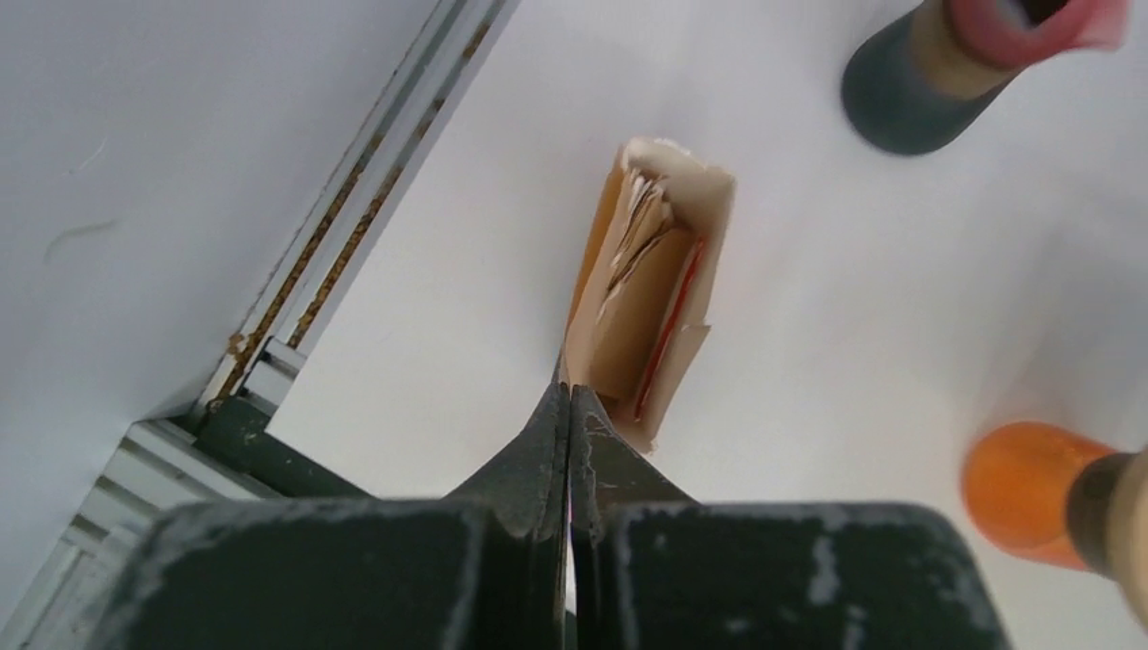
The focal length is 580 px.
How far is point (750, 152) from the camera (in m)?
0.40
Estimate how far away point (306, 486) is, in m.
0.40
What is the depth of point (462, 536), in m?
0.03
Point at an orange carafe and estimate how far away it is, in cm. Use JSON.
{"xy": [1026, 461], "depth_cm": 36.3}
